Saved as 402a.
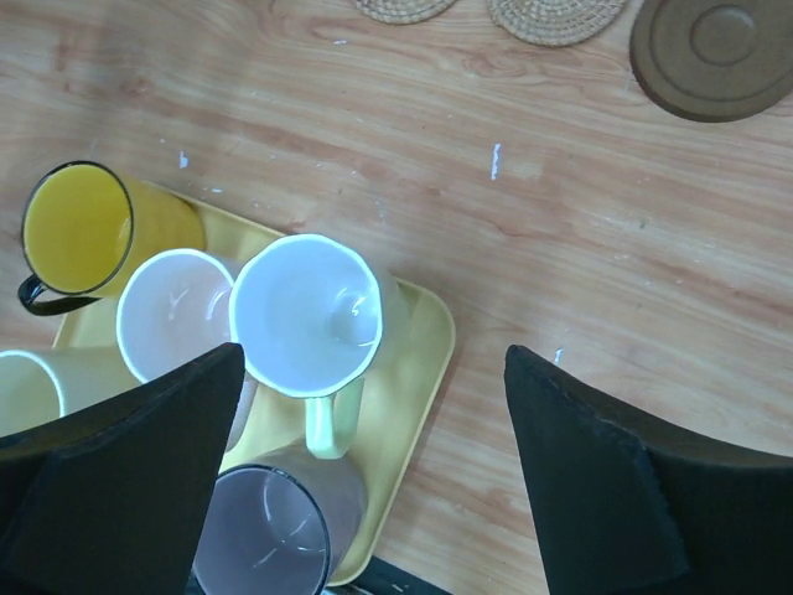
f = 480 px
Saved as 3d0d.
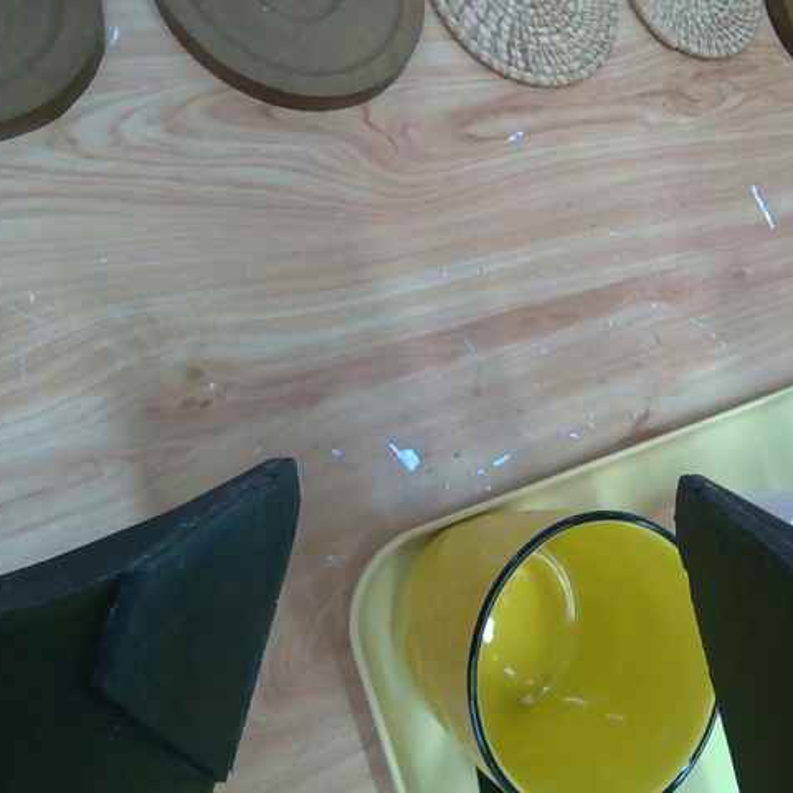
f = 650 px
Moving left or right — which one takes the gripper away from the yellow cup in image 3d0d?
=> Left
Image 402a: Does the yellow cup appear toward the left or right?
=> Left
